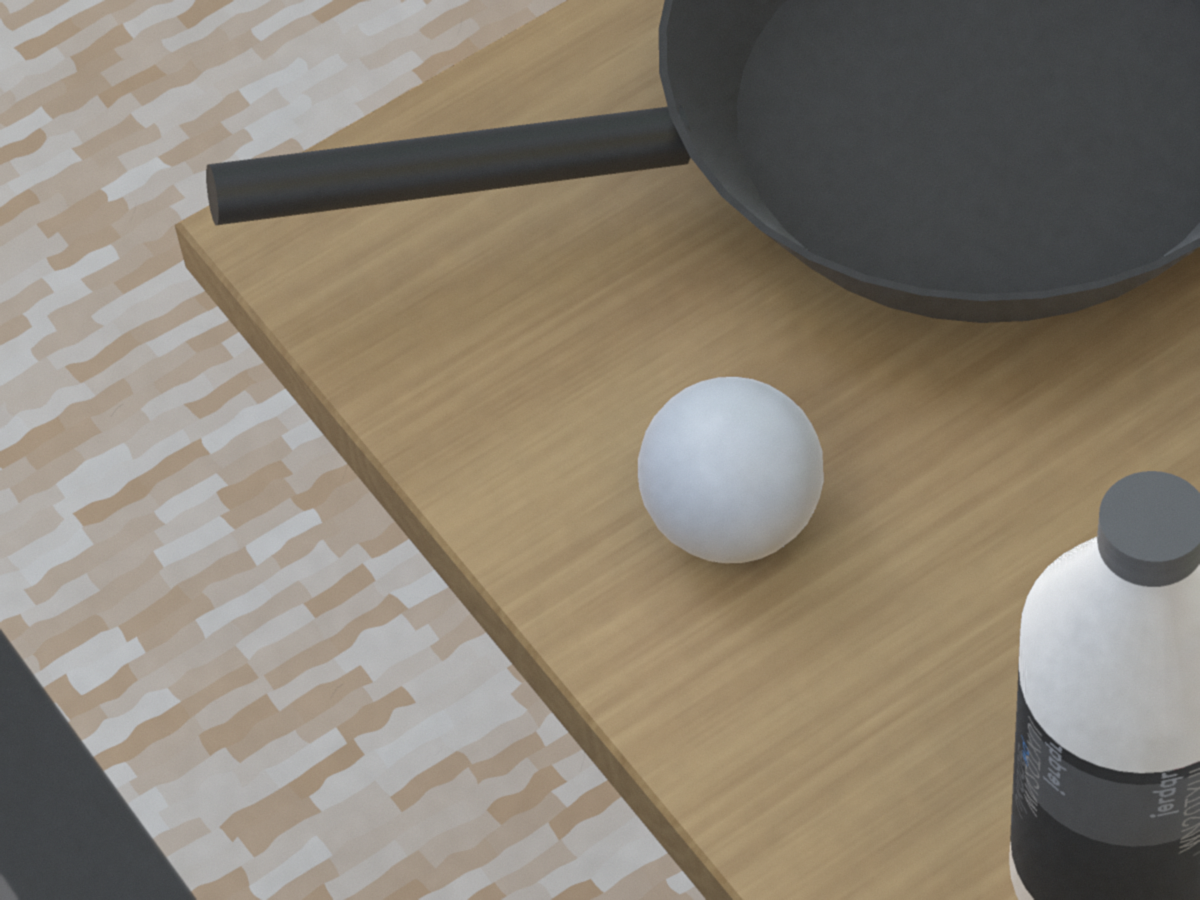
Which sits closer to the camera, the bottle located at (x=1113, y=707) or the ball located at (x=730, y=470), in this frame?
bottle
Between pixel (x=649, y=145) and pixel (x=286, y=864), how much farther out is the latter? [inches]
29.4
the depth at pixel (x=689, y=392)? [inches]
47.8
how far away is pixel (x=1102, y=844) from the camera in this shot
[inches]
42.7
